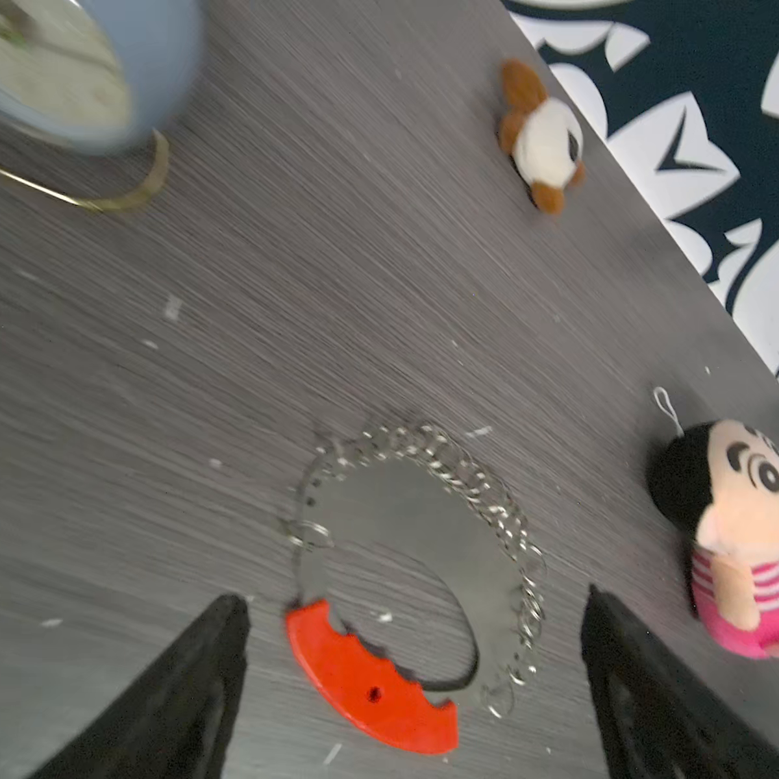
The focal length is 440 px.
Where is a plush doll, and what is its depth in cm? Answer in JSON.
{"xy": [540, 128], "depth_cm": 32.9}
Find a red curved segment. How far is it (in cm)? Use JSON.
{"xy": [384, 704], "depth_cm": 22.0}
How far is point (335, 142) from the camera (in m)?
0.262
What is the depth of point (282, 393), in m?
0.219
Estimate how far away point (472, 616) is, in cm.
26.1
